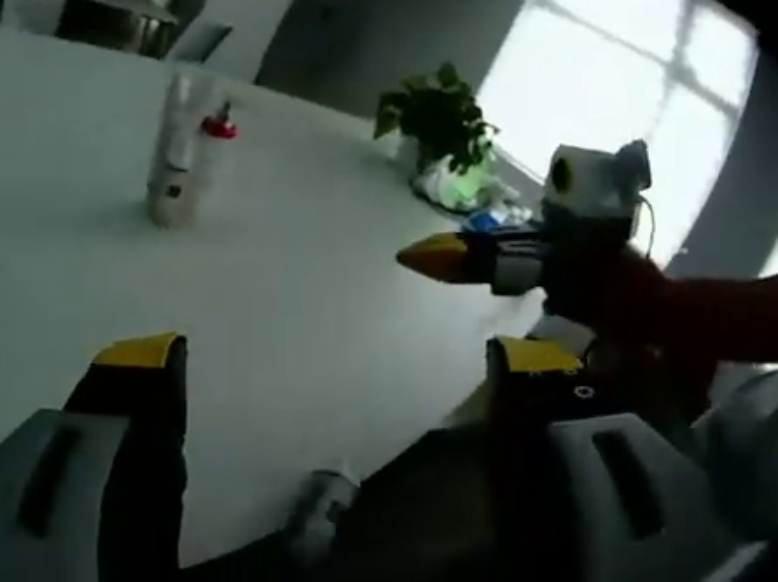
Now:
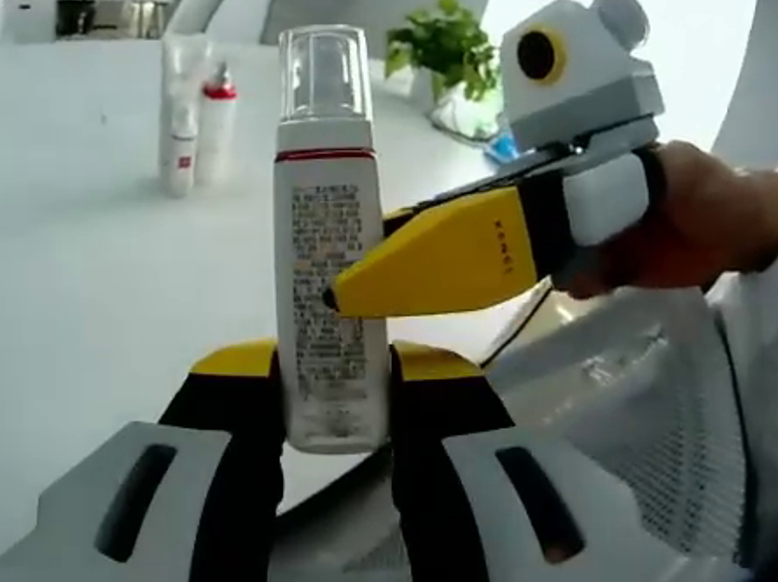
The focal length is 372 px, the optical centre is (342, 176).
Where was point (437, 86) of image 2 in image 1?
[423, 155]
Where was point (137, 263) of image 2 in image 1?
[115, 283]
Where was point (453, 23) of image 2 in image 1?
[449, 95]
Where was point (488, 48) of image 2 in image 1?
[480, 123]
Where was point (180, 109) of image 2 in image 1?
[179, 139]
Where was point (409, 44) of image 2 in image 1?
[402, 110]
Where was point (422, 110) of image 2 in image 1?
[405, 177]
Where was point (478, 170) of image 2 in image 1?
hidden
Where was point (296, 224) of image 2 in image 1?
moved
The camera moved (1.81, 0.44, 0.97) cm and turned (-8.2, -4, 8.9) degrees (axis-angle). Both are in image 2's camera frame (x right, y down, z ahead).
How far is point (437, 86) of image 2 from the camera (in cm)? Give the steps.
In image 1: (423, 155)
Lens distortion: small
Without the rotation = (423, 155) rotated by (8.2, 4, -8.9) degrees = (444, 85)
Shift in x = 444 - 437 = 7 px, too small to triangulate
Depth ≈ 102.1 cm
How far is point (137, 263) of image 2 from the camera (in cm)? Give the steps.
In image 1: (115, 283)
Lens distortion: too large to triangulate
Depth ≈ 30.7 cm
